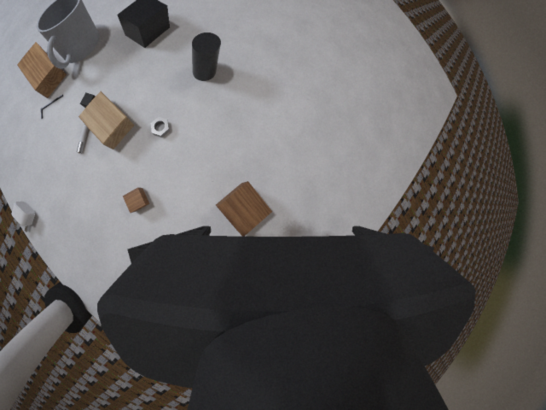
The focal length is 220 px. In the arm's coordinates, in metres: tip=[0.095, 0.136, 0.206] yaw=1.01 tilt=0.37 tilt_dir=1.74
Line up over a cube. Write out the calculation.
Cube: pixel (244, 207)
Going straight down, the gripper lands at: (242, 211)
Gap right in the image ~ 0.002 m
Gap up in the image ~ 0.004 m
Image right, in the arm's axes = (cos(yaw), sin(yaw)) = (cos(1.01), sin(1.01)) = (0.532, 0.847)
Image up, in the arm's axes = (-sin(yaw), cos(yaw)) = (-0.847, 0.532)
Move = gap right * image right + gap up * image up = 0.002 * (0.532, 0.847) + 0.004 * (-0.847, 0.532) = (-0.002, 0.004) m
Goal = tip + move = (0.095, 0.136) + (-0.002, 0.004) = (0.093, 0.140) m
Distance to move = sqrt((-0.002)**2 + 0.004**2) = 0.004 m
Lined up before moving (within 0.02 m)? 0.004 < 0.02, so yes
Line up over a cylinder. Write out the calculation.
Cylinder: pixel (205, 55)
Going straight down, the gripper lands at: (242, 211)
Gap right in the image ~ -0.060 m
Gap up in the image ~ 0.202 m
Image right, in the arm's axes = (cos(yaw), sin(yaw)) = (cos(1.01), sin(1.01)) = (0.532, 0.847)
Image up, in the arm's axes = (-sin(yaw), cos(yaw)) = (-0.847, 0.532)
Move = gap right * image right + gap up * image up = -0.060 * (0.532, 0.847) + 0.202 * (-0.847, 0.532) = (-0.203, 0.057) m
Goal = tip + move = (0.095, 0.136) + (-0.203, 0.057) = (-0.108, 0.193) m
Distance to move = sqrt((-0.203)**2 + 0.057**2) = 0.211 m
Lined up before moving (within 0.02 m)? 0.211 >= 0.02, so no
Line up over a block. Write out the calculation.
Block: pixel (136, 200)
Going straight down, the gripper lands at: (242, 211)
Gap right in the image ~ -0.146 m
Gap up in the image ~ 0.014 m
Image right, in the arm's axes = (cos(yaw), sin(yaw)) = (cos(1.01), sin(1.01)) = (0.532, 0.847)
Image up, in the arm's axes = (-sin(yaw), cos(yaw)) = (-0.847, 0.532)
Move = gap right * image right + gap up * image up = -0.146 * (0.532, 0.847) + 0.014 * (-0.847, 0.532) = (-0.090, -0.116) m
Goal = tip + move = (0.095, 0.136) + (-0.090, -0.116) = (0.005, 0.020) m
Distance to move = sqrt((-0.090)**2 + (-0.116)**2) = 0.147 m
Lined up before moving (within 0.02 m)? 0.147 >= 0.02, so no
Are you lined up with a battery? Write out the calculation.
Battery: pixel (82, 139)
Going straight down, the gripper lands at: (242, 211)
Gap right in the image ~ -0.252 m
Gap up in the image ~ 0.108 m
Image right, in the arm's axes = (cos(yaw), sin(yaw)) = (cos(1.01), sin(1.01)) = (0.532, 0.847)
Image up, in the arm's axes = (-sin(yaw), cos(yaw)) = (-0.847, 0.532)
Move = gap right * image right + gap up * image up = -0.252 * (0.532, 0.847) + 0.108 * (-0.847, 0.532) = (-0.226, -0.156) m
Goal = tip + move = (0.095, 0.136) + (-0.226, -0.156) = (-0.131, -0.020) m
Distance to move = sqrt((-0.226)**2 + (-0.156)**2) = 0.275 m
Lined up (within 0.02 m)? 0.275 >= 0.02, so no
